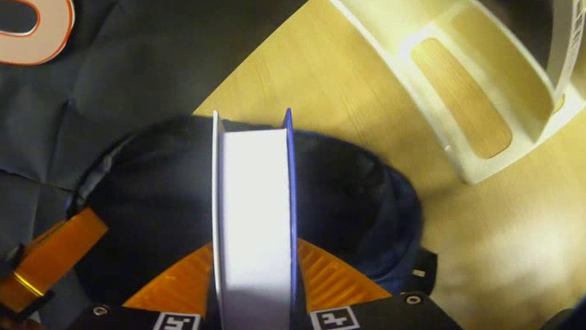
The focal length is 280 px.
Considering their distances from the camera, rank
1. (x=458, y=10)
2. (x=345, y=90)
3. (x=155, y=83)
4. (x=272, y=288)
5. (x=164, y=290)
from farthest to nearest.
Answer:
1. (x=155, y=83)
2. (x=345, y=90)
3. (x=458, y=10)
4. (x=272, y=288)
5. (x=164, y=290)

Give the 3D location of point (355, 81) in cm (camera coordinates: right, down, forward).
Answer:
(9.7, -13.8, 39.1)

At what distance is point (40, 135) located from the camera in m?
0.466

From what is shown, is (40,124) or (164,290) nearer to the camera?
(164,290)

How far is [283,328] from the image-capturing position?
0.353ft

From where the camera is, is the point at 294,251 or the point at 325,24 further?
the point at 325,24

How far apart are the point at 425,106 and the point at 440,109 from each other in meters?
0.111

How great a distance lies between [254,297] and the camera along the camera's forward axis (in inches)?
4.39

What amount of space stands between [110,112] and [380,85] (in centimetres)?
51.9

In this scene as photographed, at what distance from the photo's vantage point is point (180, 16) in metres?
0.417

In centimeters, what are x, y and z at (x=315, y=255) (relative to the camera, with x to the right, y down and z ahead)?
(1.2, 5.0, 13.0)

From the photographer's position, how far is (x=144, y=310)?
0.071 m

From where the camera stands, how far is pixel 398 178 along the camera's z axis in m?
0.300

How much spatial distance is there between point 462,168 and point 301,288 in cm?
24.7

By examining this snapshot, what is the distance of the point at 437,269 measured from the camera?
10.23 inches

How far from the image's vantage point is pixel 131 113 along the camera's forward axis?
19.79 inches

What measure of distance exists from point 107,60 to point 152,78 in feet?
0.356
